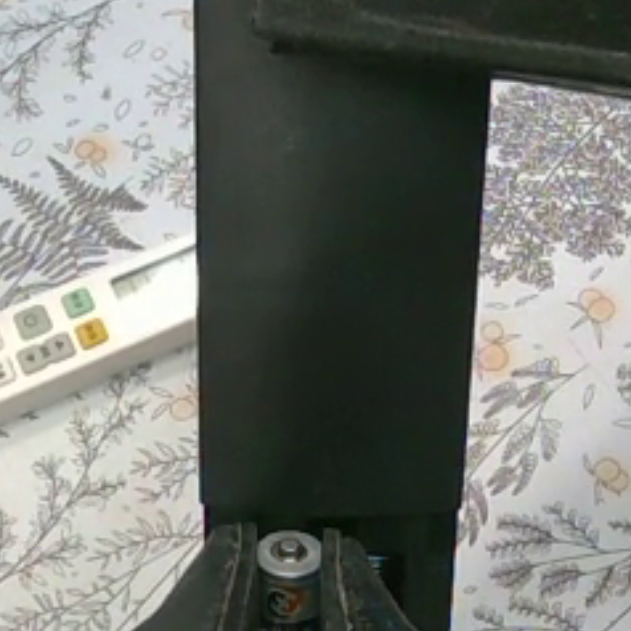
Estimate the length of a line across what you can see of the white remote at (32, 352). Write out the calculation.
True span ≈ 3.7 cm
Edge pixels: (14, 307), (53, 400)
Apparent span = √((53 − 14)² + (400 − 307)²) = 101 px
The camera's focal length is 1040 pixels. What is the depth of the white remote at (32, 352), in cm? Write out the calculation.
Depth = focal length × true span ÷ apparent span = 1040 × 3.7 ÷ 101 = 38.1 cm
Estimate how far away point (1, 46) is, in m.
0.45
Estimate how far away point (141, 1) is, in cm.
46.0
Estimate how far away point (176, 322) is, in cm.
38.4
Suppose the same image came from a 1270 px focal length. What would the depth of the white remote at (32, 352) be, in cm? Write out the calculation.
Depth = focal length × true span ÷ apparent span = 1270 × 3.7 ÷ 101 = 46.5 cm
